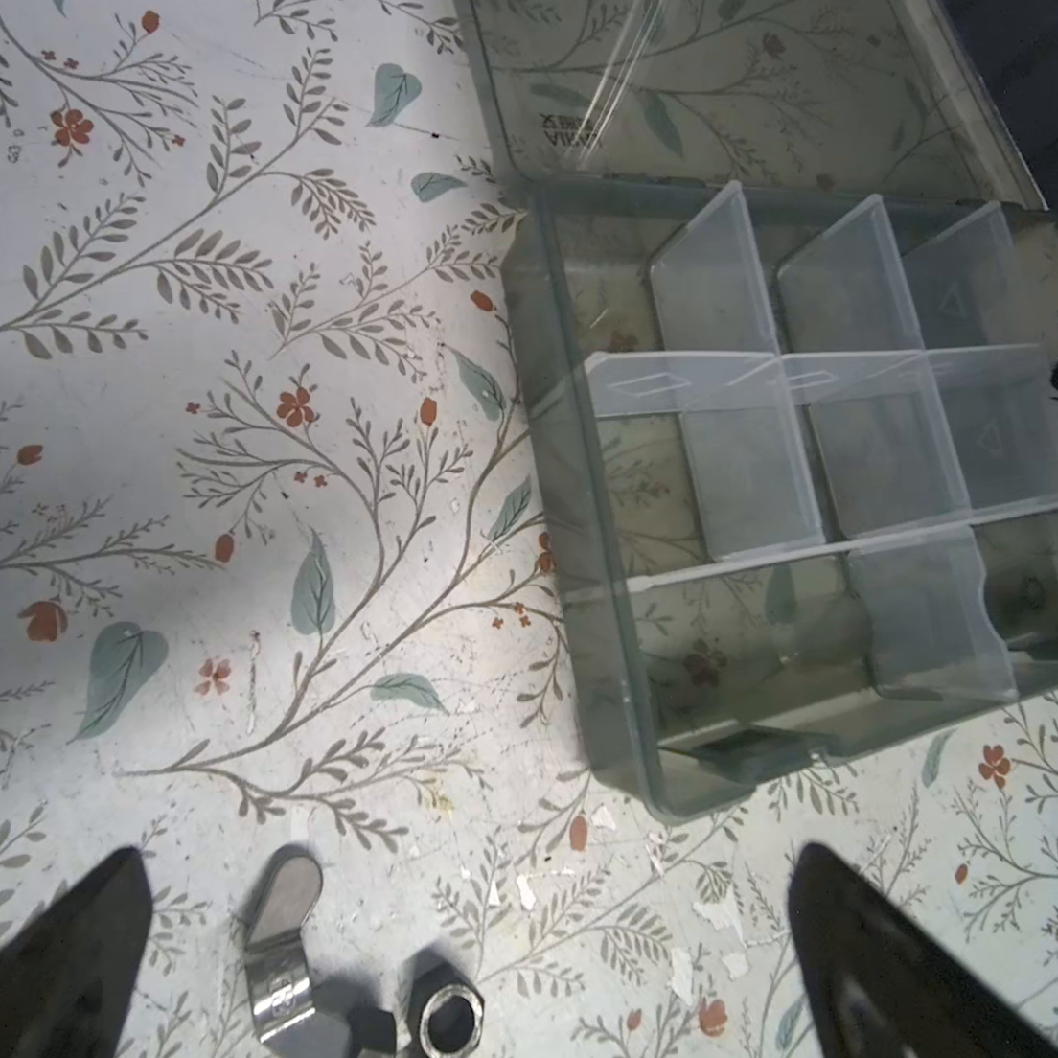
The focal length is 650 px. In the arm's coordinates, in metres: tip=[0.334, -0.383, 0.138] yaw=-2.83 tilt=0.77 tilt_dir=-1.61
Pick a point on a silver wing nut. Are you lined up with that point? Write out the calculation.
Silver wing nut: pixel (278, 947)
Where the gripper would land, going straight down: (341, 783)
Error right in the image ~ -0.018 m
Error up in the image ~ -0.038 m
Image right, in the arm's axes = (cos(yaw), sin(yaw)) = (cos(-2.83), sin(-2.83)) = (-0.952, -0.307)
Image up, in the arm's axes = (-sin(yaw), cos(yaw)) = (0.307, -0.952)
Move = error right * image right + error up * image up = -0.018 * (-0.952, -0.307) + (-0.038) * (0.307, -0.952) = (0.005, 0.042) m
Goal = tip + move = (0.334, -0.383) + (0.005, 0.042) = (0.339, -0.341) m
Length of the move = sqrt(0.005**2 + 0.042**2) = 0.042 m
Lined up (within 0.02 m)? 0.042 >= 0.02, so no
